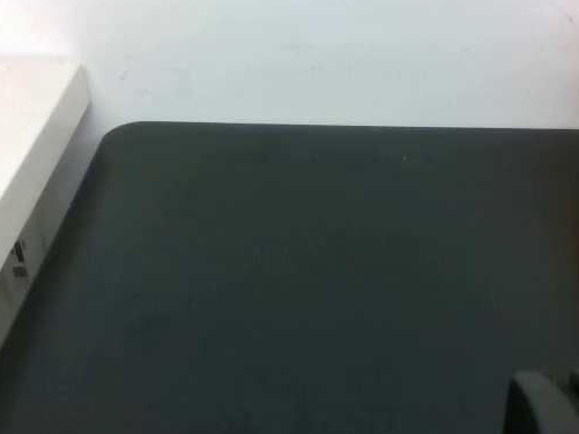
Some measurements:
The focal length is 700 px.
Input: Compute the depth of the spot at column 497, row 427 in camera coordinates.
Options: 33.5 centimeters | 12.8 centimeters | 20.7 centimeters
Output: 33.5 centimeters
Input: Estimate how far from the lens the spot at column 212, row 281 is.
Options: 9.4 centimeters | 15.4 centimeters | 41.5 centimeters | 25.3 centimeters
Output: 41.5 centimeters
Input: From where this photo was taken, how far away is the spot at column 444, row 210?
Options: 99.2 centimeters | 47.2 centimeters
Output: 47.2 centimeters
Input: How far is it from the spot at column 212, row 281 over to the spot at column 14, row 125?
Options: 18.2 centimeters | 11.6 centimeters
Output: 18.2 centimeters
